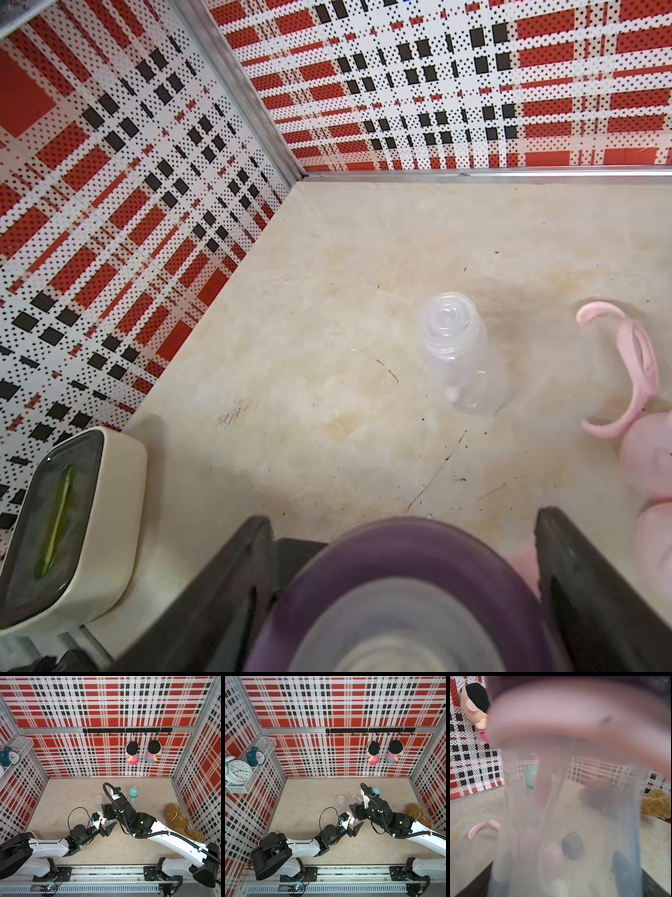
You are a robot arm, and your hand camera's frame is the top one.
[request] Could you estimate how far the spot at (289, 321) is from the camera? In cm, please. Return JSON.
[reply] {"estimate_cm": 60.5}
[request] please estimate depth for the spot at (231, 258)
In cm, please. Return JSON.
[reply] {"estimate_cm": 80.8}
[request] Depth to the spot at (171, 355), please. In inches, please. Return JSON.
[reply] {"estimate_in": 29.4}
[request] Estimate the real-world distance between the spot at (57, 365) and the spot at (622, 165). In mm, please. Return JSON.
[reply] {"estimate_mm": 874}
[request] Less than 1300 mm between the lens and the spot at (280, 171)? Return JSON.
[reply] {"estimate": true}
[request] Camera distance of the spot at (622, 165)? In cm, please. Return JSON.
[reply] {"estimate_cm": 49.7}
